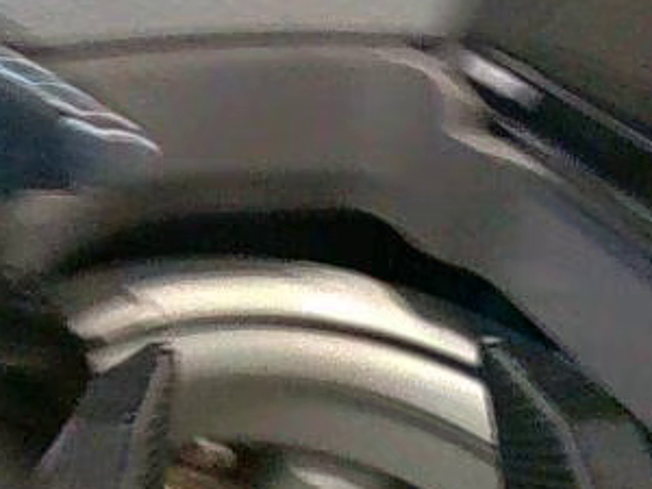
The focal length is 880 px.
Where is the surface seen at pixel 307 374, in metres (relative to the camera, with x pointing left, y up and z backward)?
(0.010, -0.065, -0.437)

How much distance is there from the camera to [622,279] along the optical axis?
0.40m

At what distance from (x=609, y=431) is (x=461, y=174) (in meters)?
0.37

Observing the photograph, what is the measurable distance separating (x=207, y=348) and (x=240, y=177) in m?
0.09

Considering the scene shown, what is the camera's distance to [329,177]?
45.7cm

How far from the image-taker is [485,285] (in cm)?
46.5

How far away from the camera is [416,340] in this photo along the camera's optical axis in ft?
1.44

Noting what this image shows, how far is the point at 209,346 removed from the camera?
41.6cm

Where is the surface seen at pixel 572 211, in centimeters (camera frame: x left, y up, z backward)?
(-11.2, 1.5, -41.5)

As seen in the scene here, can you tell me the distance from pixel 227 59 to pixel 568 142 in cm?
16.7

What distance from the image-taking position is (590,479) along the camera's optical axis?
3.20 inches

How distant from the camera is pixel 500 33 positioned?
47.7cm

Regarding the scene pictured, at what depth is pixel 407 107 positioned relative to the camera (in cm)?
45.1

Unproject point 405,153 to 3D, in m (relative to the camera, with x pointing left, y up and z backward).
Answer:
(-0.040, 0.047, -0.458)

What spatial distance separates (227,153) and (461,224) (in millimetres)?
127

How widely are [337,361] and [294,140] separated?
0.368 ft

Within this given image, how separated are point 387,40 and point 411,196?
0.270 feet

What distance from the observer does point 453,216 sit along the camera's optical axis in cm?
46.2
